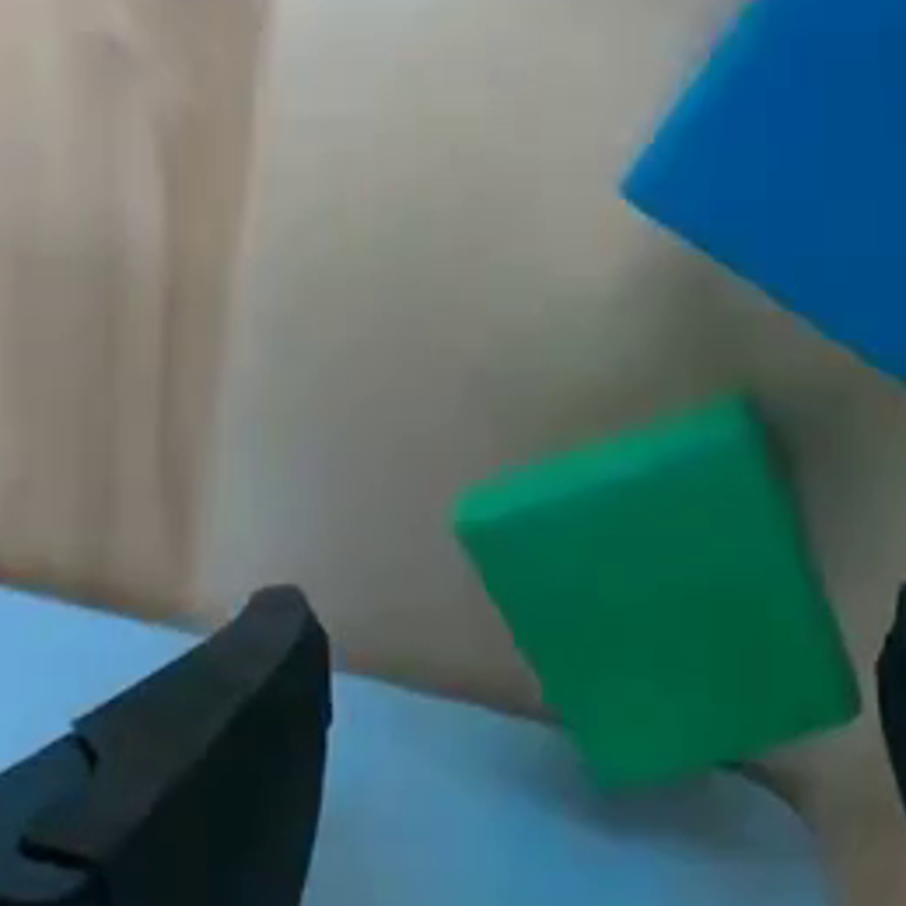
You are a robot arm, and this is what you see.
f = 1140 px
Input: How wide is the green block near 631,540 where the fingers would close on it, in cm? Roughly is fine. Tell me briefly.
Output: Just about 3 cm.
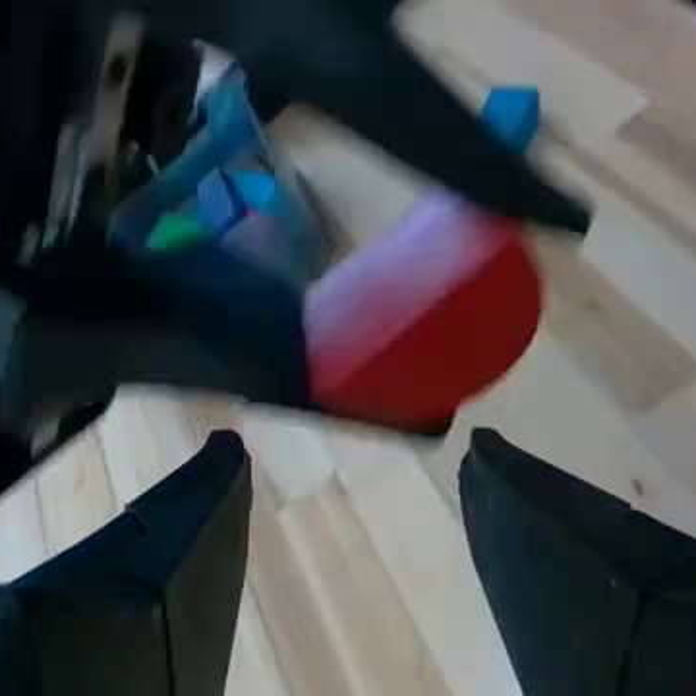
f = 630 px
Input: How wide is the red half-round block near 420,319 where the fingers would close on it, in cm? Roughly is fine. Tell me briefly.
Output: Just about 4 cm.
